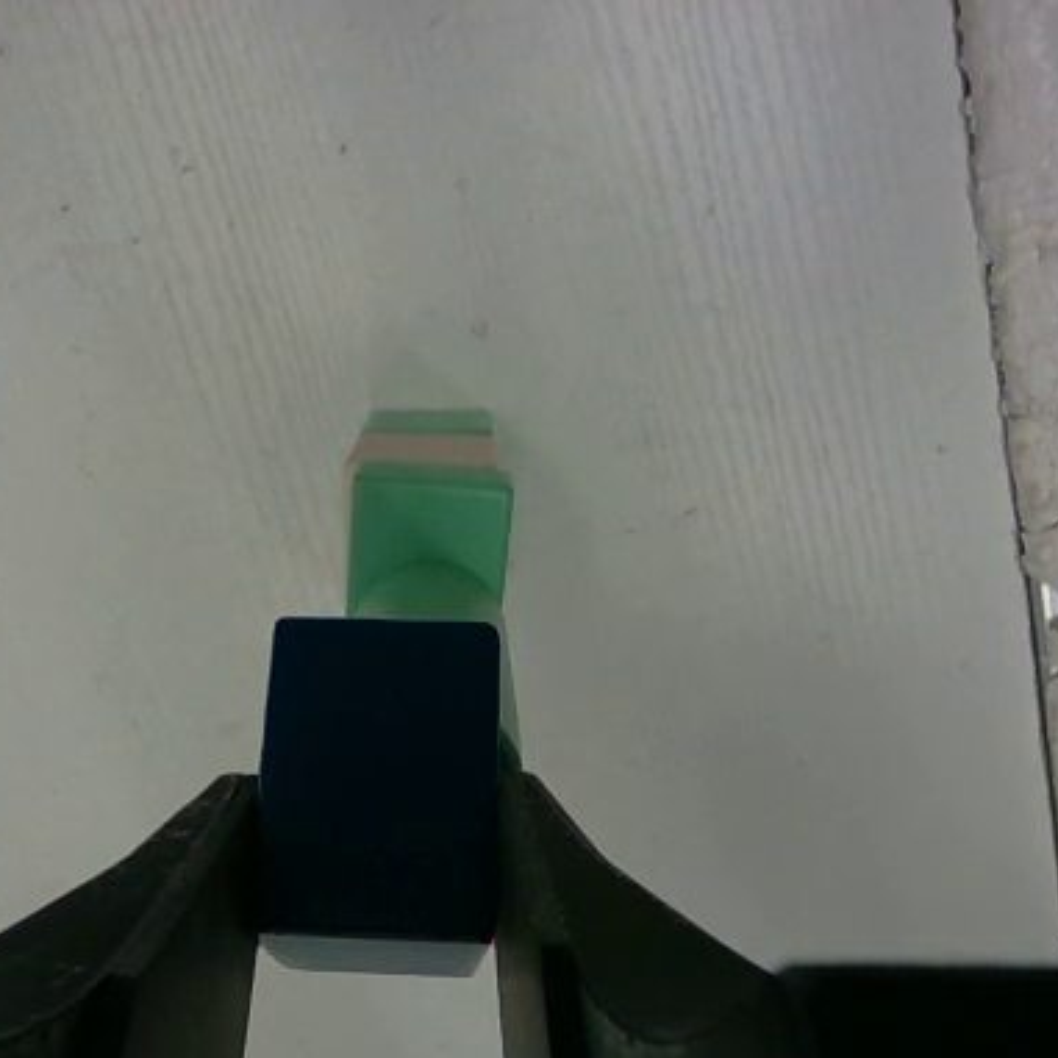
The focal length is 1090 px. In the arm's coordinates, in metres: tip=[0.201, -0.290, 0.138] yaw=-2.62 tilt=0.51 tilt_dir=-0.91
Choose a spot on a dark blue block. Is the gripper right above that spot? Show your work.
Dark blue block: pixel (381, 756)
Spot straight below the gripper: (366, 853)
Gap right in the picture ≈ 0.002 m
Gap up in the picture ≈ 0.016 m
Picture right, in the arm's axes = (cos(yaw), sin(yaw)) = (cos(-2.62), sin(-2.62)) = (-0.867, -0.498)
Picture up, in the arm's axes = (-sin(yaw), cos(yaw)) = (0.498, -0.867)
Move = gap right * picture right + gap up * picture up = 0.002 * (-0.867, -0.498) + 0.016 * (0.498, -0.867) = (0.006, -0.015) m
Target = tip + move = (0.201, -0.290) + (0.006, -0.015) = (0.207, -0.305) m
Length of the move = sqrt(0.006^2 + (-0.015)^2) = 0.016 m
Lined up (within 0.02 m)? 0.016 < 0.02, so yes
